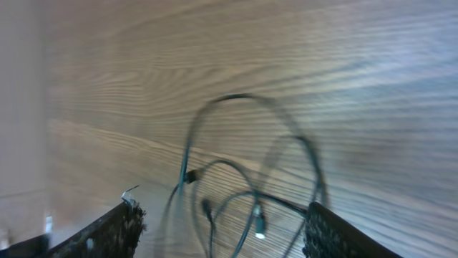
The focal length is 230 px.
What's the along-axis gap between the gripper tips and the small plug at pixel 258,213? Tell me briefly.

Still 6.0 in.

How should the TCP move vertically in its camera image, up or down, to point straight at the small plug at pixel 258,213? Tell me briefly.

Down, toward the small plug at pixel 258,213.

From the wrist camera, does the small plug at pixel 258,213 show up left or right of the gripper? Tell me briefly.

right

